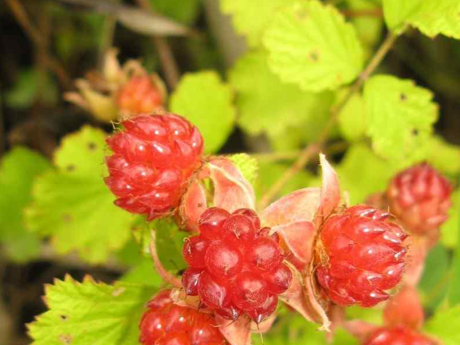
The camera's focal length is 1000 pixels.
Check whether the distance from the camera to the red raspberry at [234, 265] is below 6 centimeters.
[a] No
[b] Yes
a
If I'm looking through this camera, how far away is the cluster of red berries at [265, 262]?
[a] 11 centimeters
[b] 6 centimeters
a
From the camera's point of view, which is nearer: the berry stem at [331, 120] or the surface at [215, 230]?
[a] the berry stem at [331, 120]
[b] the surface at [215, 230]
b
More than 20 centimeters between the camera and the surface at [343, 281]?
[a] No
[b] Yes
a
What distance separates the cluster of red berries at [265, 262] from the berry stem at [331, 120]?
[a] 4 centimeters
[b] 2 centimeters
a
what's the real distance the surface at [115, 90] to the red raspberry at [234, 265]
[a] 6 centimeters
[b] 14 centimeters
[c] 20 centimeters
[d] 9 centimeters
a
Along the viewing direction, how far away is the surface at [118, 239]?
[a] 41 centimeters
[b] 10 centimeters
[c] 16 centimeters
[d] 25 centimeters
c
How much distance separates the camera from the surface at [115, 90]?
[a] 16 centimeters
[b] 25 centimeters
a
